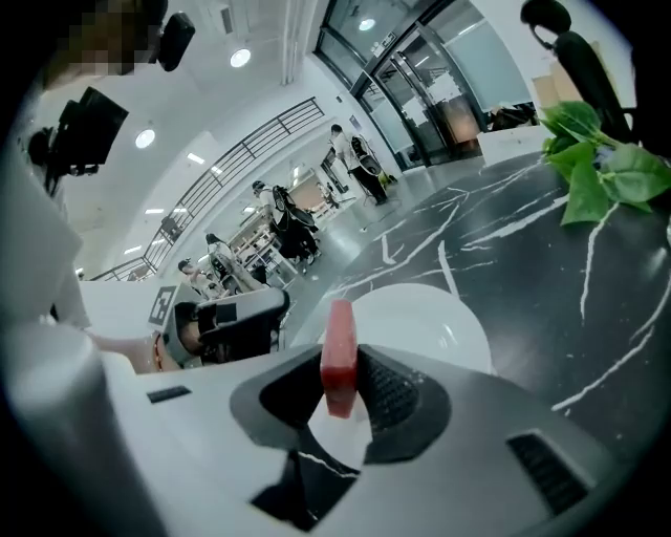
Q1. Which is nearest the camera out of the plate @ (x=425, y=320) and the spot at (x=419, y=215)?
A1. the plate @ (x=425, y=320)

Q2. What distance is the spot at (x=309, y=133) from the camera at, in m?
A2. 3.598 metres

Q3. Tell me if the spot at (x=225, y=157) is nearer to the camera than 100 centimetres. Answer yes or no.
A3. no

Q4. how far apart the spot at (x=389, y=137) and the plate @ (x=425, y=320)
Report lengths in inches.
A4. 191.4 inches

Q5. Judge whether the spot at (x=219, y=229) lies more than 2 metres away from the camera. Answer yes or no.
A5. yes

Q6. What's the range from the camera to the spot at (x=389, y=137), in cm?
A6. 336.1 centimetres

